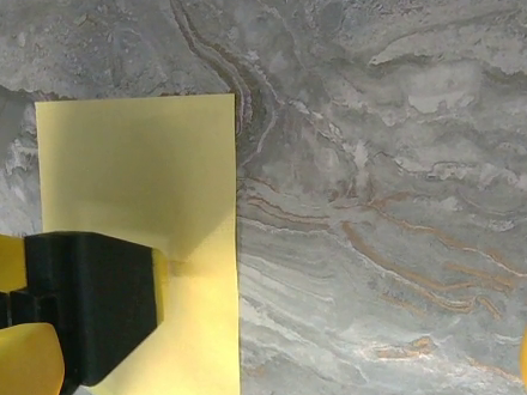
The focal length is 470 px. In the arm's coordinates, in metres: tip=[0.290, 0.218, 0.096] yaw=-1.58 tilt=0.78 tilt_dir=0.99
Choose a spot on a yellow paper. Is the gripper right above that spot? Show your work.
Yellow paper: at (137, 171)
Spot straight below the gripper: (446, 261)
Offset right in the image ≈ -0.171 m
Offset up in the image ≈ 0.025 m
Image right, in the arm's axes = (cos(yaw), sin(yaw)) = (cos(-1.58), sin(-1.58)) = (-0.009, -1.000)
Image up, in the arm's axes = (-sin(yaw), cos(yaw)) = (1.000, -0.009)
Move = offset right × image right + offset up × image up = -0.171 × (-0.009, -1.000) + 0.025 × (1.000, -0.009) = (0.027, 0.171) m
Target = tip + move = (0.290, 0.218) + (0.027, 0.171) = (0.317, 0.389) m
Distance to move = √(0.027² + 0.171²) = 0.173 m
Lined up (within 0.02 m)? 0.173 ≥ 0.02, so no
